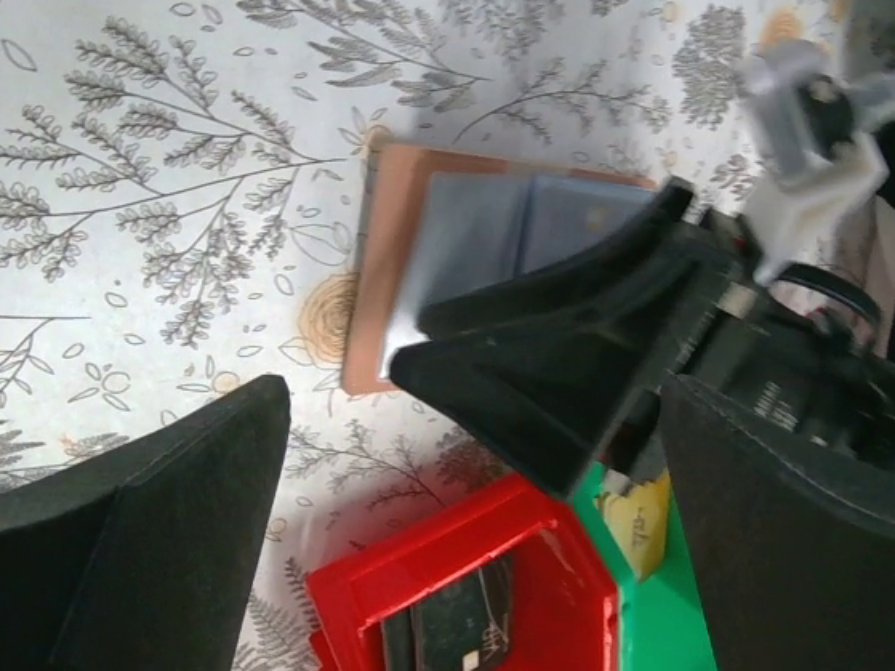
Prompt: Is the black card at 461,615 inside 10 cm of the manipulator's finger tips? (Y/N)
Response: N

